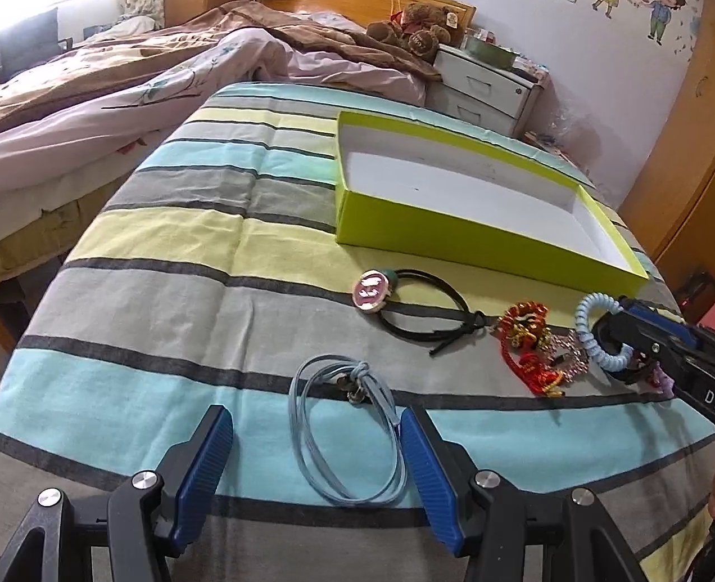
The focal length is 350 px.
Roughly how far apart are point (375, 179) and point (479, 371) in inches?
6.49

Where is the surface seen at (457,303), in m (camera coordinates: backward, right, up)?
(-0.189, 0.056, -0.006)

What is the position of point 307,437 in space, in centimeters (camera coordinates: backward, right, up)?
(-11.9, -1.8, -5.4)

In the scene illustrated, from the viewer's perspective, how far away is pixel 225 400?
120mm

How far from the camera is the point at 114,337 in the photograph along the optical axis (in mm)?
120

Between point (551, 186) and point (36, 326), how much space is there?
0.451 meters

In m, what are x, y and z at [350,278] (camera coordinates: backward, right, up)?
(-0.181, -0.004, 0.007)

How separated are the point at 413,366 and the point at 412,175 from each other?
0.181 metres

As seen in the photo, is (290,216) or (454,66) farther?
(454,66)

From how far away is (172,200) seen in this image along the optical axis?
188 millimetres

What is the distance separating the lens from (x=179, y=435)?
103 mm

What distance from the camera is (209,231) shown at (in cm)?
17.6

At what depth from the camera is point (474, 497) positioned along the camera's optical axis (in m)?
0.070

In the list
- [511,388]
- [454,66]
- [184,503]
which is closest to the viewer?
[184,503]

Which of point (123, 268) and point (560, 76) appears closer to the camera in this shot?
point (123, 268)

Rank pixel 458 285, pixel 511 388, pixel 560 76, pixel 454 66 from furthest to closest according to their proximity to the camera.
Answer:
pixel 560 76
pixel 454 66
pixel 458 285
pixel 511 388

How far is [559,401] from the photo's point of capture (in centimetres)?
15.9

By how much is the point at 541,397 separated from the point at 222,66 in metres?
0.737

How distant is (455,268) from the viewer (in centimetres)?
20.9

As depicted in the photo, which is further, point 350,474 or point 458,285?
point 458,285

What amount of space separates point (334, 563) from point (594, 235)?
37.0cm

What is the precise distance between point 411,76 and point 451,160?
1.055m

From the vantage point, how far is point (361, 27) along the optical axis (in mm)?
1418
